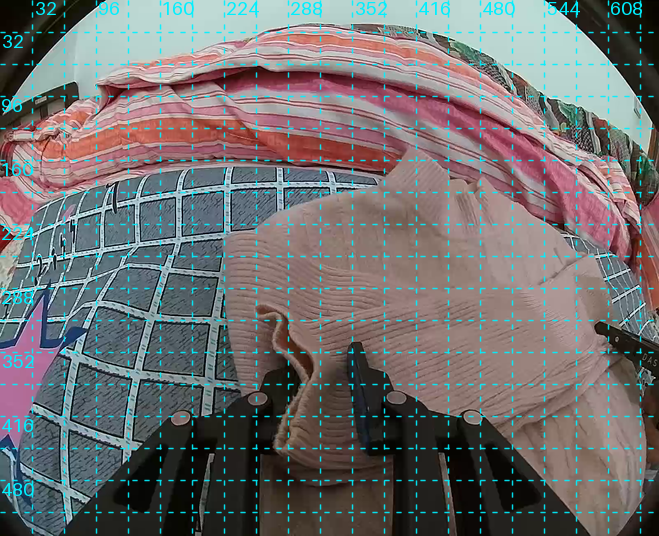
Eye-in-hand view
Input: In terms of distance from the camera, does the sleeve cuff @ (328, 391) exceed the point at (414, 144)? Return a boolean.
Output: False
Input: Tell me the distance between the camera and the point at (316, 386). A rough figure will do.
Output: About 4 inches.
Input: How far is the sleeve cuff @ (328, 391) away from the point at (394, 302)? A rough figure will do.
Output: About 3 inches.
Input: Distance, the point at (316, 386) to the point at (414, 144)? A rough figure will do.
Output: About 10 inches.
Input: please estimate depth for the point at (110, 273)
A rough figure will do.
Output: About 5 inches.
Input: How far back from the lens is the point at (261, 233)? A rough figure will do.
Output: About 6 inches.
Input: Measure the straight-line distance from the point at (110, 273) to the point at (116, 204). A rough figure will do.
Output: About 3 inches.
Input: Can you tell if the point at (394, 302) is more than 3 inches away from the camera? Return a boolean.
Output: True
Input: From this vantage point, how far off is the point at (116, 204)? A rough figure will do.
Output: About 6 inches.
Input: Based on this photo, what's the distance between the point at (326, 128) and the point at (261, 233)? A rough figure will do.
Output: About 6 inches.
